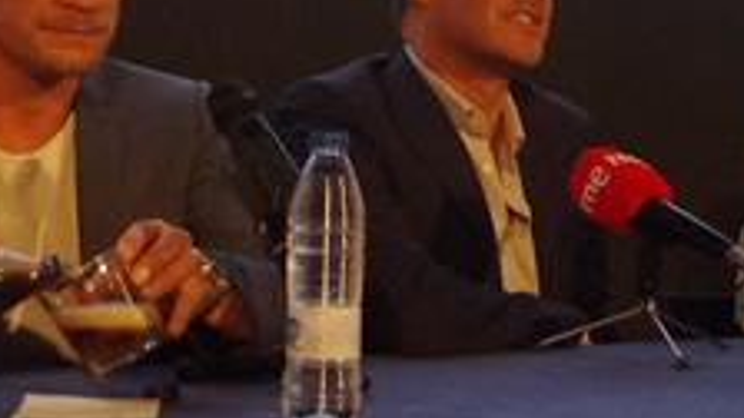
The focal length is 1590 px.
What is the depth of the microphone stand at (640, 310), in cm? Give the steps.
Edges: (651, 236), (545, 348)
True span parallel to the image plane ≈ 17.6 cm
Span in pixels = √((651 - 545)² + (348 - 236)²) = 154 px
Distance from the camera = focal length · true span / span in pixels = 1590 · 17.6 / 154 = 181.7 cm
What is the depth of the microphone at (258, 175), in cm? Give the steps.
Edges: (210, 84), (282, 257)
True span parallel to the image plane ≈ 17.5 cm
Span in pixels = √((282 - 210)² + (257 - 84)²) = 187 px
Distance from the camera = focal length · true span / span in pixels = 1590 · 17.5 / 187 = 148.8 cm
